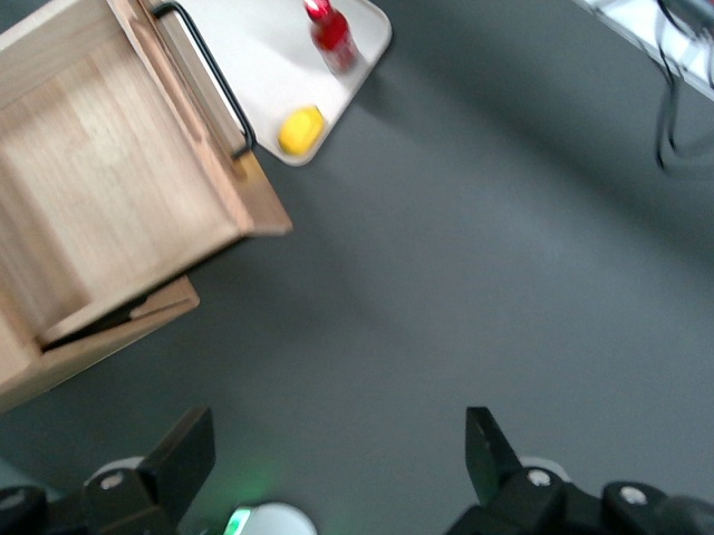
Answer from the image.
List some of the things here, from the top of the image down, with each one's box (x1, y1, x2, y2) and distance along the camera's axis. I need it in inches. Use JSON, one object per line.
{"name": "red bottle", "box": [305, 0, 358, 74], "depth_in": 21.3}
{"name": "wooden drawer box", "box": [0, 0, 290, 410], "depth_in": 18.2}
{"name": "white tray", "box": [181, 0, 392, 166], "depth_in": 26.7}
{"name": "yellow lemon", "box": [279, 106, 325, 156], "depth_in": 25.7}

